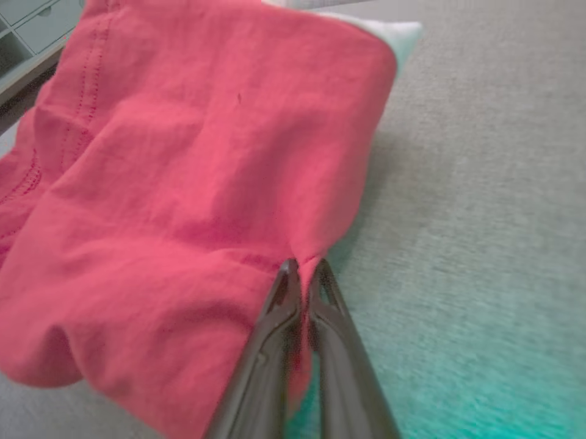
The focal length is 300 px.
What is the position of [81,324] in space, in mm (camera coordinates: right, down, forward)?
(-55, 27, 76)

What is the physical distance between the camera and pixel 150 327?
0.244 ft

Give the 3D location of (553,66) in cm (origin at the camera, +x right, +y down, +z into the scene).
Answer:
(11.9, -7.1, 13.5)

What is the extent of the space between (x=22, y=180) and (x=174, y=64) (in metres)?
0.079

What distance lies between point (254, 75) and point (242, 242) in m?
0.058

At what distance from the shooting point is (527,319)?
0.079 metres

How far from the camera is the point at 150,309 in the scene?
3.00 inches

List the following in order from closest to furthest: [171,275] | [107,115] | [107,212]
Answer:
[171,275] < [107,212] < [107,115]

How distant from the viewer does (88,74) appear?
129 mm

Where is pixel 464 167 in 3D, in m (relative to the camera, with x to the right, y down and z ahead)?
(0.066, -0.020, 0.115)

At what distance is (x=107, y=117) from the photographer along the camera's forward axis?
125 mm

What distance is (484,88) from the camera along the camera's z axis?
13.9cm

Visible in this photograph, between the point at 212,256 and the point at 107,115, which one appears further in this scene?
the point at 107,115

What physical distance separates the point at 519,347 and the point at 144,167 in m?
0.130

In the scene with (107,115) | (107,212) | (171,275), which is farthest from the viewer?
(107,115)

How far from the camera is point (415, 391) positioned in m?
0.078

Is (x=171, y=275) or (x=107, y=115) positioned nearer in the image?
(x=171, y=275)

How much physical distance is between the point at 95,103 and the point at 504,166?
0.163 m

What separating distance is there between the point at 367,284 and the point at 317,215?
30 millimetres

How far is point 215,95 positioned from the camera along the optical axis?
0.113 metres

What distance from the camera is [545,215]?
0.308ft

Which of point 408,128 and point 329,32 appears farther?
point 408,128

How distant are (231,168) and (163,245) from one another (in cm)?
3.4
